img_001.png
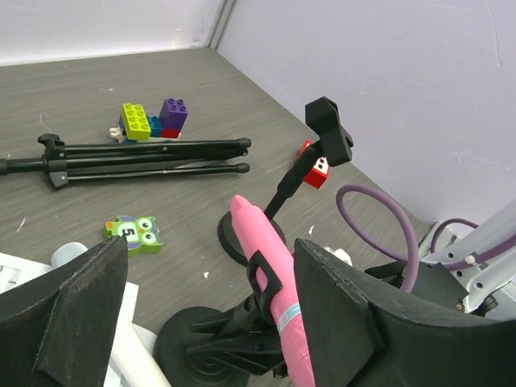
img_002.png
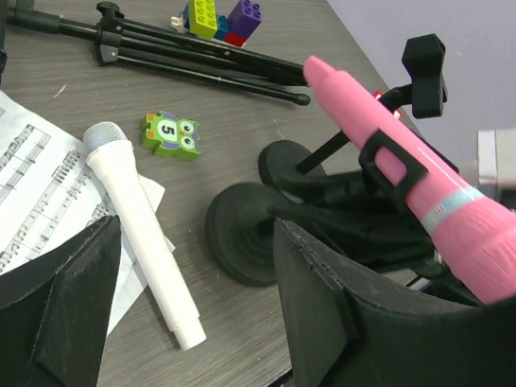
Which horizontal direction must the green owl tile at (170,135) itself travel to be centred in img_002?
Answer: right
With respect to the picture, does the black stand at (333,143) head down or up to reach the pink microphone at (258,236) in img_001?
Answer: down
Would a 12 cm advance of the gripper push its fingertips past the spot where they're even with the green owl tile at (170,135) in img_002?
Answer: no
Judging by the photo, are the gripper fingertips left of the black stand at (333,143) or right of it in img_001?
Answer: left
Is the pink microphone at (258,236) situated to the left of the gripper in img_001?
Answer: no
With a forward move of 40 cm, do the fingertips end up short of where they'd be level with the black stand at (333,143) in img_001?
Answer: no
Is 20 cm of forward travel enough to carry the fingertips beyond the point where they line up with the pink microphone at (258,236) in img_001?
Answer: yes
